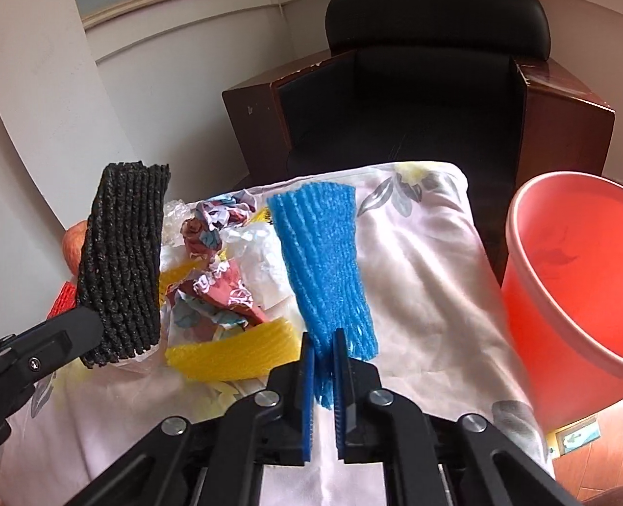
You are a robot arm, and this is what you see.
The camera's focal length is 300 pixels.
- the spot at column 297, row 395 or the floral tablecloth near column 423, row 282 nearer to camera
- the spot at column 297, row 395
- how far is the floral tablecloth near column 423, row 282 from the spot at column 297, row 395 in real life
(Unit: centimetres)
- 15.6 centimetres
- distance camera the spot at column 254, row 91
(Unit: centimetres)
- 66.0 centimetres
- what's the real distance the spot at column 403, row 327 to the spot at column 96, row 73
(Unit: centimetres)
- 83.0 centimetres
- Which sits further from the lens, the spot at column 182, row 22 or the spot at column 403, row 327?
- the spot at column 182, row 22
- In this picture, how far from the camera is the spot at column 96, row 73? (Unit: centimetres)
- 49.9 centimetres
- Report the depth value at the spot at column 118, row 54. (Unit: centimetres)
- 66.8 centimetres
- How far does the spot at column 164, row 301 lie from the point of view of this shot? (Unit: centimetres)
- 24.6 centimetres
